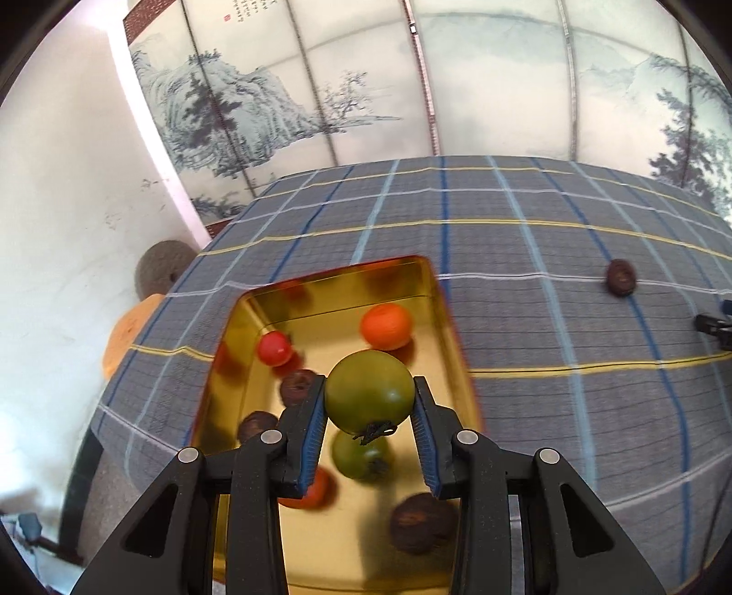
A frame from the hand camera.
Prompt: The point at (389, 204) or the point at (419, 260): which one is nearer the camera?
Response: The point at (419, 260)

Prompt: How far off is the green fruit at (368, 397) from whoever took this picture?
Response: 9.2 cm

Prompt: Say the depth of the red fruit at (273, 348).
Response: 22.3 cm

Prompt: Identify the one closer to the camera: the point at (483, 418) or the point at (185, 308).
Response: The point at (483, 418)

Prompt: Depth of the dark brown fruit at (419, 522) from the viewer?
Response: 11.2 cm

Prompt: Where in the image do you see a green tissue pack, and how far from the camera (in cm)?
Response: I can't answer that: there isn't a green tissue pack in the photo.

